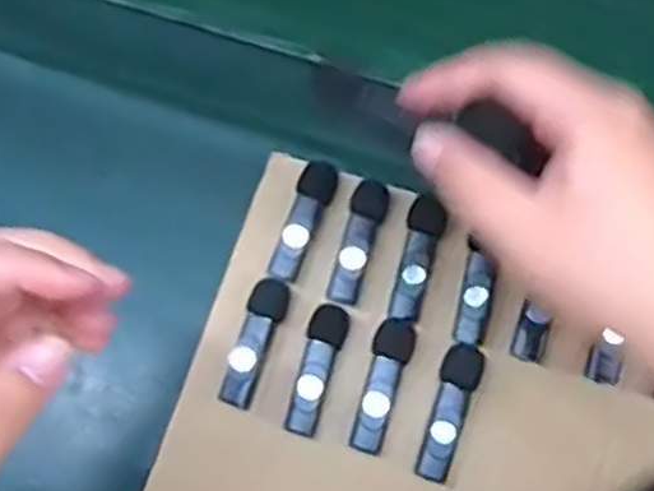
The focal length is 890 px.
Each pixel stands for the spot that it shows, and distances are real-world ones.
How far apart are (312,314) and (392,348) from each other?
43mm

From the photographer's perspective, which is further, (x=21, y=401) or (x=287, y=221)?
(x=287, y=221)

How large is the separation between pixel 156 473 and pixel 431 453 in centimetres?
13.5

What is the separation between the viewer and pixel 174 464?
1.449 feet

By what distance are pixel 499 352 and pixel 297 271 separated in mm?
108

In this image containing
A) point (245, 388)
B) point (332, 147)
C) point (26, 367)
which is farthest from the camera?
point (332, 147)

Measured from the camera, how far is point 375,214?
1.506 ft

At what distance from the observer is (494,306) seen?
440 mm

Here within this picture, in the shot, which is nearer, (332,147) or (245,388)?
(245,388)

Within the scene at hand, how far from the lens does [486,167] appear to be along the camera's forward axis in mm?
308

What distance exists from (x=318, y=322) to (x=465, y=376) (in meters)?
0.076

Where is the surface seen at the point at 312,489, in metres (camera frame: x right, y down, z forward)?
(-0.007, 0.125, 0.461)

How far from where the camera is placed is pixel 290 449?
0.459 meters

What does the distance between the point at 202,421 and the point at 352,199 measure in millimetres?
135

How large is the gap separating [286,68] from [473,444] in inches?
9.03

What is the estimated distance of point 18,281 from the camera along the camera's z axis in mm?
270

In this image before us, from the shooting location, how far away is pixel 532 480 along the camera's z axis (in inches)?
17.96

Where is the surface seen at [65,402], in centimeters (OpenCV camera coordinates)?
(-13.3, 8.0, 45.3)

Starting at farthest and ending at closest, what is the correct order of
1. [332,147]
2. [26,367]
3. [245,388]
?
[332,147], [245,388], [26,367]

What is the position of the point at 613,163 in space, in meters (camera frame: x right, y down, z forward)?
(0.090, -0.026, 0.283)

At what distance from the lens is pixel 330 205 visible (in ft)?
1.521

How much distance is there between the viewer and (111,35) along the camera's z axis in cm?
51.5

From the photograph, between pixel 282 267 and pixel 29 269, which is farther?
pixel 282 267
